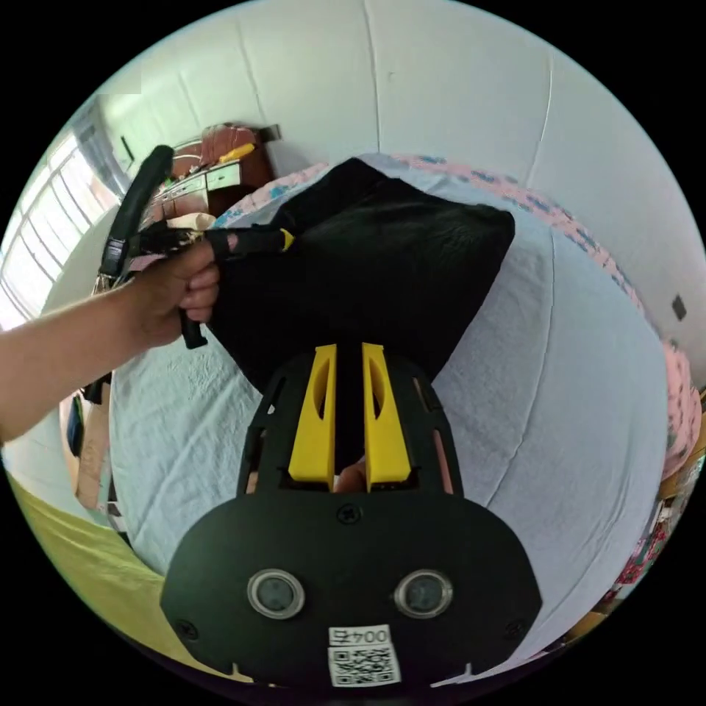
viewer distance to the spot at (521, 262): 27.2 cm
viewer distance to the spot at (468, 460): 17.3 cm
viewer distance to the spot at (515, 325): 22.6 cm
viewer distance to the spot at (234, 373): 23.4 cm
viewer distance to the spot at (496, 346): 21.6 cm
